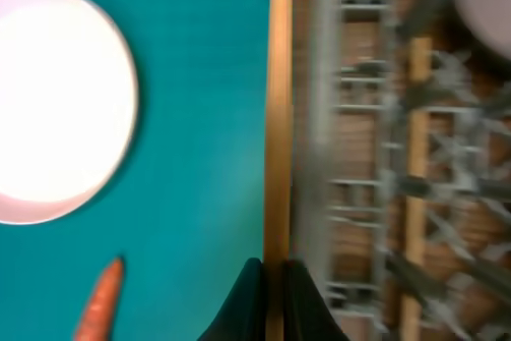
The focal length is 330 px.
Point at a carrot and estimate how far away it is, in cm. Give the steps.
Pixel: (104, 303)
Edges: (91, 296), (115, 306)
Apparent size = √((115 - 91)² + (306 - 296)²) = 26 px
True size ≈ 1.9 cm
Depth = focal length · true size / apparent size = 330 · 1.9 / 26 = 24.1 cm
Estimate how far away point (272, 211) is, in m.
0.096
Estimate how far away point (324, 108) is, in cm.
14.8
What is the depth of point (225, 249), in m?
0.249
